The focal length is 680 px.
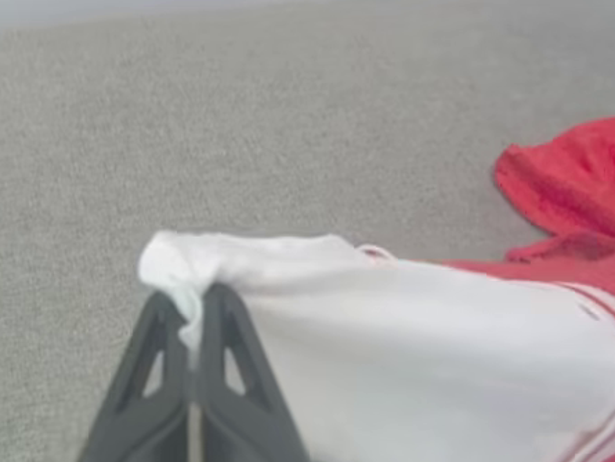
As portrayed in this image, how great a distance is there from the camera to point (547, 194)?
0.363 m

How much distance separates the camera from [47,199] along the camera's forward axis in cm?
31.9

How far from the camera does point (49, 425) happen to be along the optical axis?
247mm

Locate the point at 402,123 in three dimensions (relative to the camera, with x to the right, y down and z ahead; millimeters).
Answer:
(53, -62, 402)

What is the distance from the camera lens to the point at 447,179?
1.232ft

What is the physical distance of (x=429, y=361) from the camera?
0.453ft

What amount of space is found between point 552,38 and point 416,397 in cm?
42.4

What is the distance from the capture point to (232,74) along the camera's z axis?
0.414 meters

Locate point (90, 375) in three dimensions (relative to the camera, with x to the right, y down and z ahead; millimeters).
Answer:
(-88, 59, 263)

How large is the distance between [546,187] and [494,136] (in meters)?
0.057

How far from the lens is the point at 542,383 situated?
15.3 centimetres

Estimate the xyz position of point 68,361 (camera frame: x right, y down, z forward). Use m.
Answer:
(-0.098, 0.054, 0.265)

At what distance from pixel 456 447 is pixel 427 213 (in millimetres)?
211

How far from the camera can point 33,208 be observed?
1.034 ft

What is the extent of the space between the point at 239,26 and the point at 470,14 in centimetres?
17.4

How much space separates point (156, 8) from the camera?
64.6 centimetres

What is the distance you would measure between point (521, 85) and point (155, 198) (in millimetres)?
252

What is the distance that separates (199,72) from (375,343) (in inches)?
12.40
